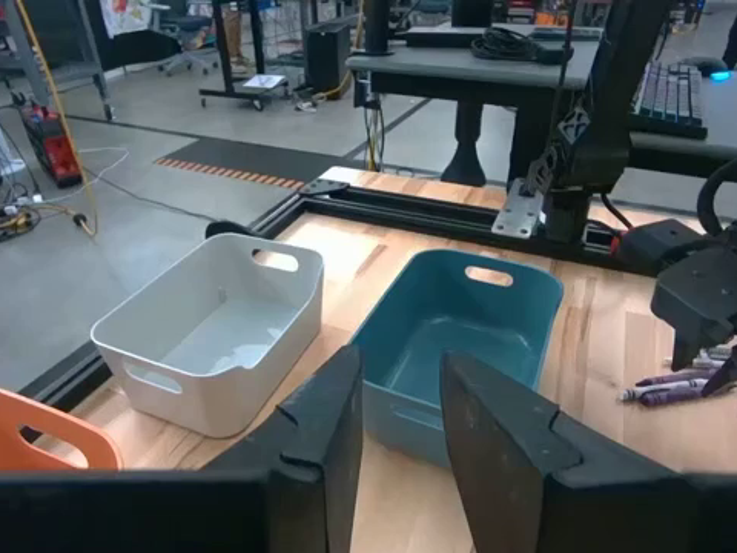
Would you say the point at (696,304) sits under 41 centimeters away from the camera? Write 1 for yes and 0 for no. 1
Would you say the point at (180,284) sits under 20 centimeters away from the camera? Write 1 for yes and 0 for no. 0
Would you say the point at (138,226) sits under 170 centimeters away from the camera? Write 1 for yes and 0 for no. 0
